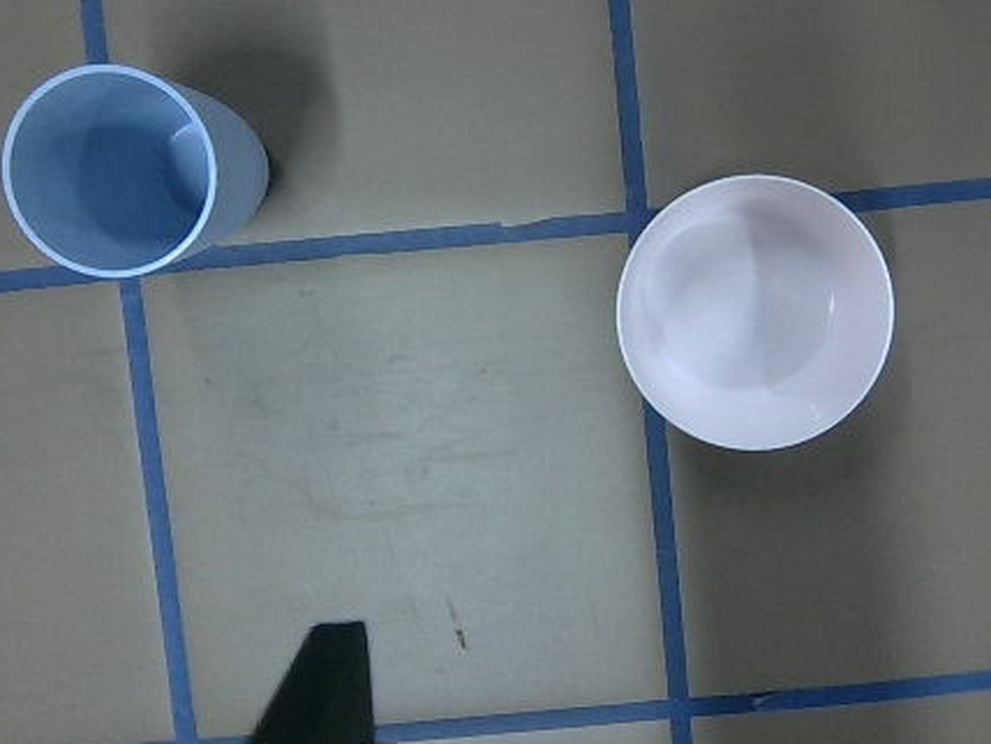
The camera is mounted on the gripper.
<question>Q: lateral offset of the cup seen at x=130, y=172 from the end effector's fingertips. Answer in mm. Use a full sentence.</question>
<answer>To be in line with the cup seen at x=130, y=172, the fingertips should slide 227 millimeters to the left.</answer>
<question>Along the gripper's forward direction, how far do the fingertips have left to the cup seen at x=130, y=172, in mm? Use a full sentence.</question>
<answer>Along the tool axis, the cup seen at x=130, y=172 sits beyond the tool tip by 324 millimeters.</answer>
